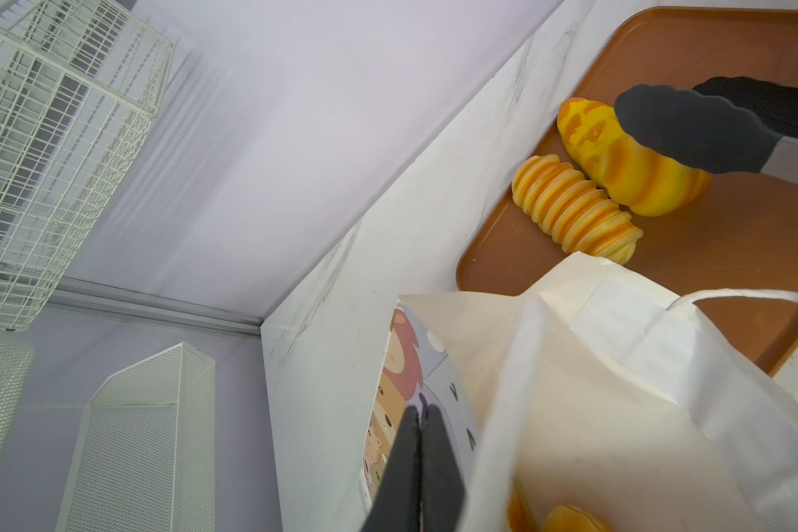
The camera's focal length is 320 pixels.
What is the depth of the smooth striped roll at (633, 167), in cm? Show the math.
Actual size ~ 15.4 cm
Edge pixels: (558, 116), (686, 204)
Size in the image = sqrt((686 - 558)**2 + (204 - 116)**2) = 155 px
Distance = focal length * actual size / size in the image = 320 * 15.4 / 155 = 31.8 cm
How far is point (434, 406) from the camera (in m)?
0.091
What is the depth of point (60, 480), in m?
0.352
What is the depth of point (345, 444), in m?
0.436
